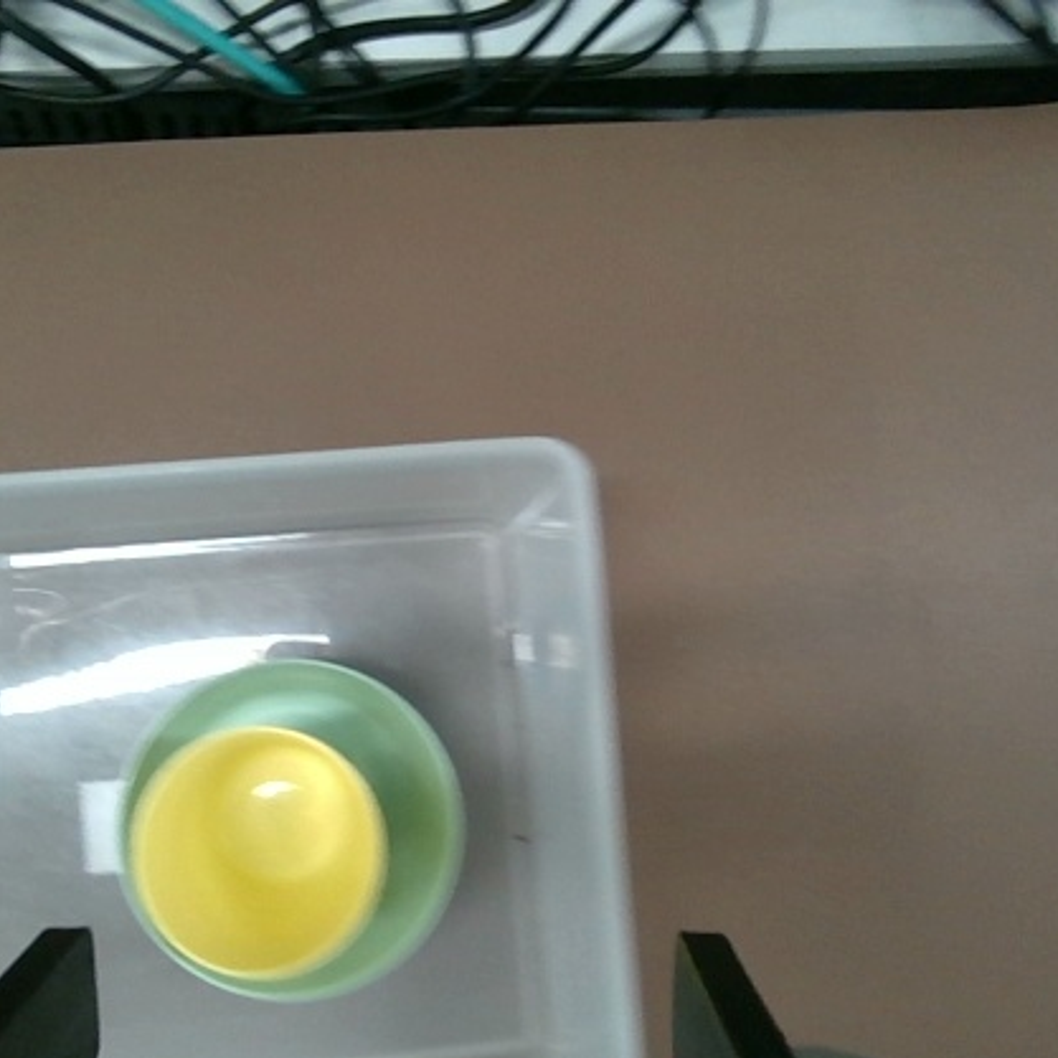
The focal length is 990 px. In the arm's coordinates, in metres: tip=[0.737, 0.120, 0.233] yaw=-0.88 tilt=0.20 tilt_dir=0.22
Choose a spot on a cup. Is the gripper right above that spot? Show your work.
Cup: at (260, 851)
Spot straight below the gripper: (375, 860)
Error right in the picture ≈ -0.040 m
Error up in the picture ≈ -0.002 m
Picture right, in the arm's axes = (cos(yaw), sin(yaw)) = (cos(-0.88), sin(-0.88)) = (0.637, -0.771)
Picture up, in the arm's axes = (-sin(yaw), cos(yaw)) = (0.771, 0.637)
Move = error right × picture right + error up × picture up = -0.040 × (0.637, -0.771) + (-0.002) × (0.771, 0.637) = (-0.027, 0.030) m
Goal = tip + move = (0.737, 0.120) + (-0.027, 0.030) = (0.710, 0.150) m
Distance to move = √((-0.027)² + 0.030²) = 0.040 m
Lined up (within 0.02 m)? 0.040 ≥ 0.02, so no
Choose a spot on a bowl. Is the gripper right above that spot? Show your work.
Bowl: at (419, 813)
Spot straight below the gripper: (375, 860)
Error right in the picture ≈ 0.016 m
Error up in the picture ≈ 0.010 m
Picture right, in the arm's axes = (cos(yaw), sin(yaw)) = (cos(-0.88), sin(-0.88)) = (0.637, -0.771)
Picture up, in the arm's axes = (-sin(yaw), cos(yaw)) = (0.771, 0.637)
Move = error right × picture right + error up × picture up = 0.016 × (0.637, -0.771) + 0.010 × (0.771, 0.637) = (0.018, -0.006) m
Goal = tip + move = (0.737, 0.120) + (0.018, -0.006) = (0.755, 0.114) m
Distance to move = √(0.018² + (-0.006)²) = 0.019 m
Lined up (within 0.02 m)? 0.019 < 0.02, so yes
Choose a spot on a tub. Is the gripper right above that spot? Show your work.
Tub: at (589, 660)
Spot straight below the gripper: (375, 860)
Error right in the picture ≈ 0.067 m
Error up in the picture ≈ 0.060 m
Picture right, in the arm's axes = (cos(yaw), sin(yaw)) = (cos(-0.88), sin(-0.88)) = (0.637, -0.771)
Picture up, in the arm's axes = (-sin(yaw), cos(yaw)) = (0.771, 0.637)
Move = error right × picture right + error up × picture up = 0.067 × (0.637, -0.771) + 0.060 × (0.771, 0.637) = (0.089, -0.013) m
Goal = tip + move = (0.737, 0.120) + (0.089, -0.013) = (0.826, 0.107) m
Distance to move = √(0.089² + (-0.013)²) = 0.090 m
Lined up (within 0.02 m)? 0.090 ≥ 0.02, so no
